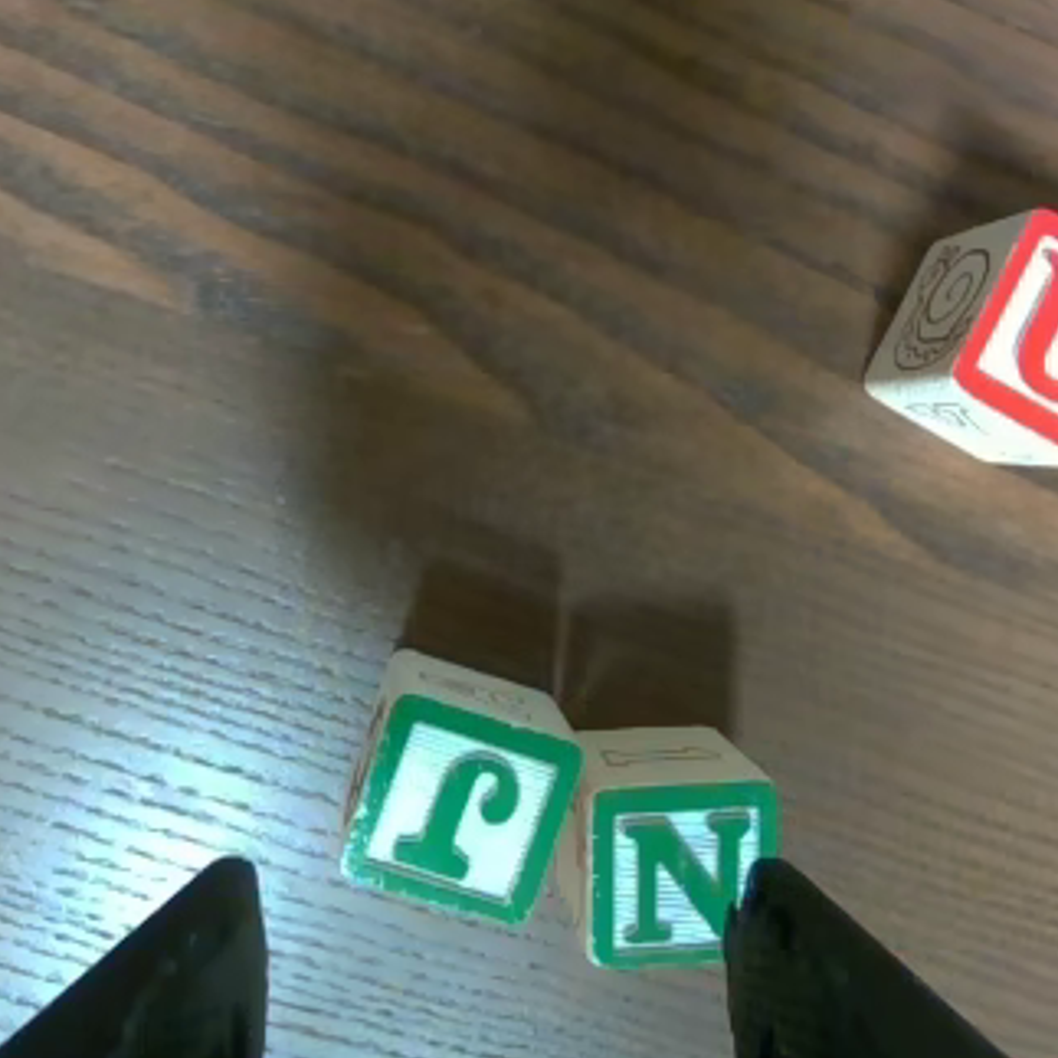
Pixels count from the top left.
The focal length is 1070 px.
How wide do my fingers need to spread to hold the cube @ (463, 784)? (in inches) Tell me briefly. About 1.2 inches across.
Estimate the distance between the camera and the cube @ (463, 784). (in inches) Tell me briefly. 6.2 inches, roughly.
